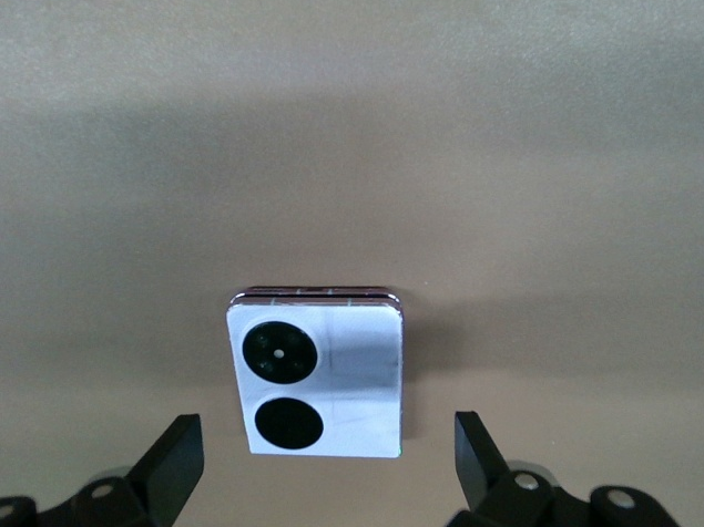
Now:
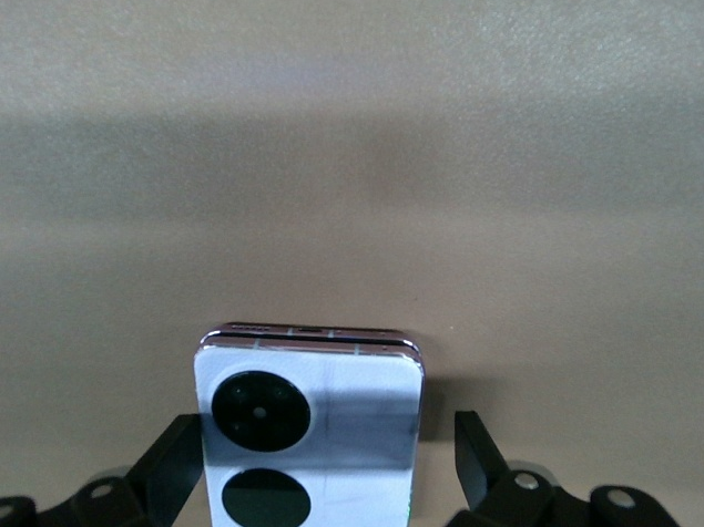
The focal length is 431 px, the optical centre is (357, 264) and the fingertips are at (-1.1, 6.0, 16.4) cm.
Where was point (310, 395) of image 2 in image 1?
[316, 339]
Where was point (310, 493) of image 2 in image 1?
[322, 415]
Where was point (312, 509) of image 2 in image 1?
[324, 429]
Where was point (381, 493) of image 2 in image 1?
[377, 414]
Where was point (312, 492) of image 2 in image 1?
[323, 415]
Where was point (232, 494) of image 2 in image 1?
[262, 418]
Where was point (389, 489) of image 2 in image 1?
[383, 411]
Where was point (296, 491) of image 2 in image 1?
[311, 414]
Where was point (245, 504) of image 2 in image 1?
[273, 425]
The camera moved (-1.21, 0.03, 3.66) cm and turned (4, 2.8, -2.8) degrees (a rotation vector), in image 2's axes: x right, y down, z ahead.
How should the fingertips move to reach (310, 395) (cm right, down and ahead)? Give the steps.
Same point in image 1: (316, 339)
Lens distortion: small
Without the rotation = (316, 339) rotated by (-4, -2.8, 2.8) degrees = (289, 368)
Disparity in y = 368 - 395 = -27 px
Pixels from centre = 368 - 264 = 104 px
Depth = (focal length * move down - pixels from centre * move ahead) / disparity = (431 * 0.03 - 104 * 3.66) / (-27) = (12.93 - 380.64) / (-27) = -367.71 / (-27) = 13.6 cm
Right of the camera = (x - centre x) * depth / focal length = (310 - 357) * 13.6 / 431 = -1.5 cm
Down from the camera = (y - centre y) * depth / focal length = (395 - 264) * 13.6 / 431 = 4.1 cm
Offset = (right, down, depth) - fingertips = (-1.5, 4.1, 13.6) - (-1.1, 6.0, 16.4) = (-0.4, -1.9, -2.8) cm
Between the fingers? no
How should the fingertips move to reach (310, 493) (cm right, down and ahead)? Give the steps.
Same point in image 1: (322, 415)
Lens distortion: small
Without the rotation = (322, 415) rotated by (-4, -2.8, 2.8) degrees = (291, 448)
Disparity in y = 448 - 493 = -45 px
Pixels from centre = 448 - 264 = 184 px
Depth = (focal length * move down - pixels from centre * move ahead) / disparity = (431 * 0.03 - 184 * 3.66) / (-45) = (12.93 - 673.44) / (-45) = -660.51 / (-45) = 14.7 cm
Right of the camera = (x - centre x) * depth / focal length = (310 - 357) * 14.7 / 431 = -1.6 cm
Down from the camera = (y - centre y) * depth / focal length = (493 - 264) * 14.7 / 431 = 7.8 cm
Offset = (right, down, depth) - fingertips = (-1.6, 7.8, 14.7) - (-1.1, 6.0, 16.4) = (-0.5, 1.8, -1.7) cm
Between the fingers? maybe
